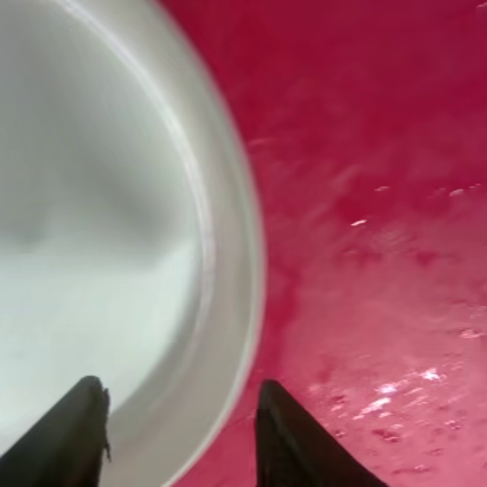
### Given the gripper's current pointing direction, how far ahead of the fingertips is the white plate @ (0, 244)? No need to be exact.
Approximately 2 inches.

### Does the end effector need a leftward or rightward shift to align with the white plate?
Left.

